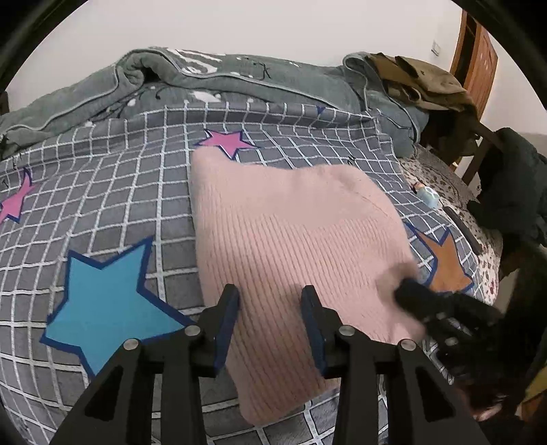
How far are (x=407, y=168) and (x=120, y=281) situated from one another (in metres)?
0.734

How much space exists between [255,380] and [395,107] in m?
0.717

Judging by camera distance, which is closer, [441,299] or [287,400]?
[287,400]

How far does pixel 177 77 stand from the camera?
326mm

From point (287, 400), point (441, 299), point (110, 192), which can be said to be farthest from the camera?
point (110, 192)

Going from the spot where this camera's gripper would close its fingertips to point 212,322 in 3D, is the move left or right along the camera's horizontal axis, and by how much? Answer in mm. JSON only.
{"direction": "left", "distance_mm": 25}

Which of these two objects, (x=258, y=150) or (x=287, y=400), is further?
(x=258, y=150)

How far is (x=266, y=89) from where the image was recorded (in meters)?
0.398

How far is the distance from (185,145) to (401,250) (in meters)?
0.363

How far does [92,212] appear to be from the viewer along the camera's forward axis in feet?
0.657

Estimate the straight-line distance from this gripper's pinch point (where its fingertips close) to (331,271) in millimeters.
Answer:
48

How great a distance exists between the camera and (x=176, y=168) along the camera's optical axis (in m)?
0.285

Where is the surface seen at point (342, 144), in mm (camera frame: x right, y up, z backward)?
(183, 237, -478)

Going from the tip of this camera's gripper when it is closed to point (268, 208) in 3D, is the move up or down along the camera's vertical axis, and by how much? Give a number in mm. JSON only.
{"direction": "up", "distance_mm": 59}

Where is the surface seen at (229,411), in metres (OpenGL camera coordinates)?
(-0.029, -0.124, -0.110)

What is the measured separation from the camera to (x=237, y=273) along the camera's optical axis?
134mm

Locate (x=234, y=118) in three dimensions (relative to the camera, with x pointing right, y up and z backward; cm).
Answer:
(-7.7, 25.2, -39.2)

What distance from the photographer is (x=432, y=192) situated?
0.366m

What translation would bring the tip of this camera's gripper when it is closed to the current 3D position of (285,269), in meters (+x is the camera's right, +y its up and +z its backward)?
(0.010, 0.014, -0.009)

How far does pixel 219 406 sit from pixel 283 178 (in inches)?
8.75

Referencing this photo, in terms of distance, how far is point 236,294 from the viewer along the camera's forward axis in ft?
0.378

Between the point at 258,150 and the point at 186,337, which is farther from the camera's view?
the point at 258,150

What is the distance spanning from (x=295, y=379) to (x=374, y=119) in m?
0.621

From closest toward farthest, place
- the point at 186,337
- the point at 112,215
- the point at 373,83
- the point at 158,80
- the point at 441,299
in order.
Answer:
the point at 186,337 → the point at 441,299 → the point at 112,215 → the point at 158,80 → the point at 373,83

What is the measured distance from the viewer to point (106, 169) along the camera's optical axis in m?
0.261

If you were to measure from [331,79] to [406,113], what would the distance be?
0.857ft

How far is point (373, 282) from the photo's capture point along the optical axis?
151mm
